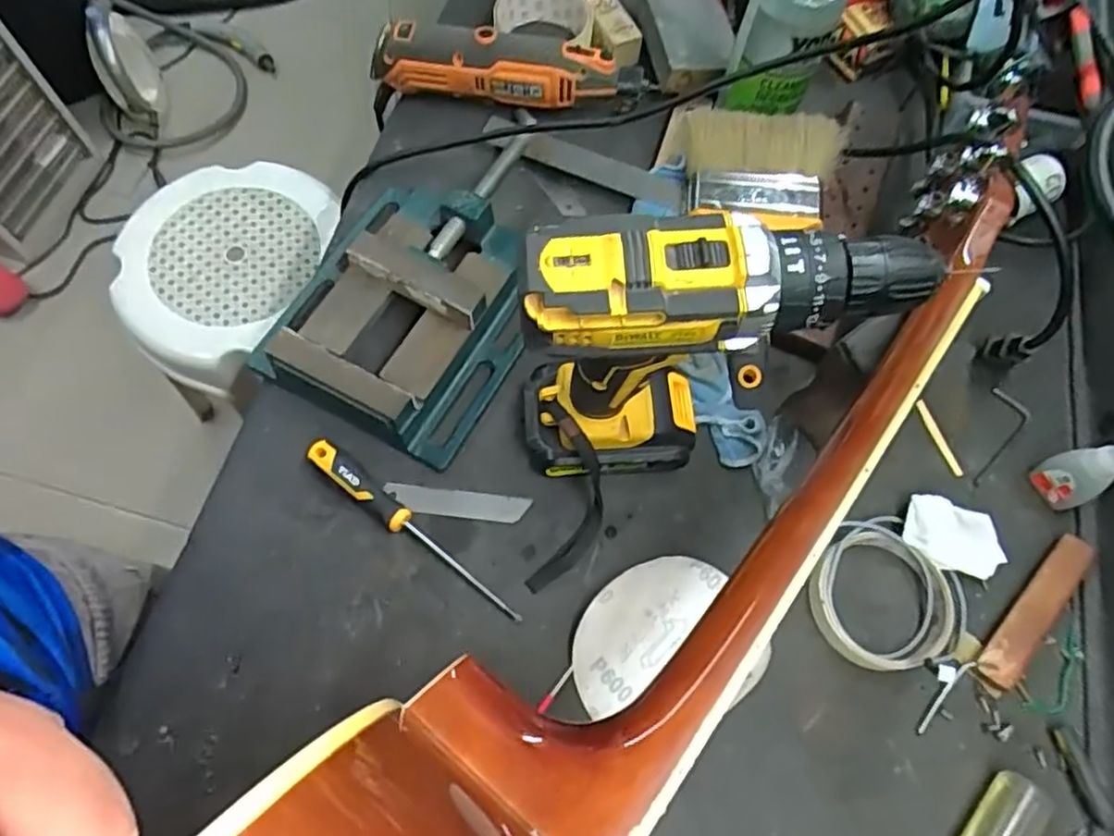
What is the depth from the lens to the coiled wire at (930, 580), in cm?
44.4
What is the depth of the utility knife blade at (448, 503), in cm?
47.0
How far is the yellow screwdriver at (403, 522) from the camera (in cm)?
44.7
